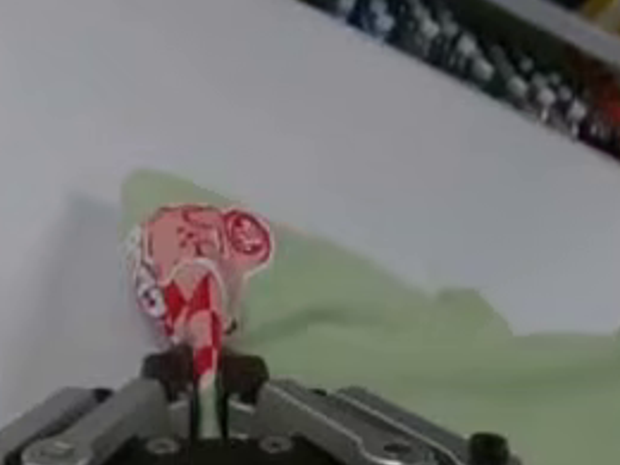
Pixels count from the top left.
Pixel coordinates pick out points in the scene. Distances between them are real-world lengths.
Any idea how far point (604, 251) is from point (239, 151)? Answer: 25.5 cm
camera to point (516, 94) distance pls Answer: 156.0 cm
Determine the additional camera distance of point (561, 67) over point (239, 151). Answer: 140.5 cm
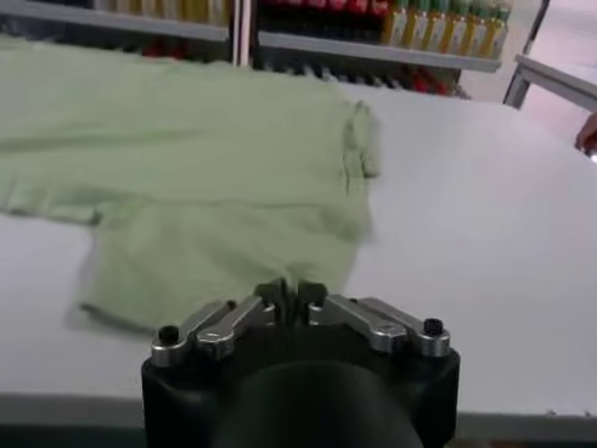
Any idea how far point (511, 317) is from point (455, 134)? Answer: 33.7 cm
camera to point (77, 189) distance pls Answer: 30.6 cm
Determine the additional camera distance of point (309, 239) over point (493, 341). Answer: 6.2 cm
